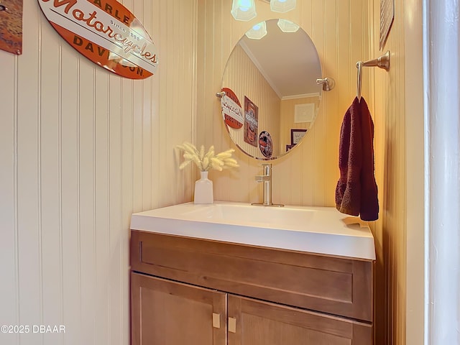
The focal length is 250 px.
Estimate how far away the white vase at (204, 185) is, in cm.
133.1
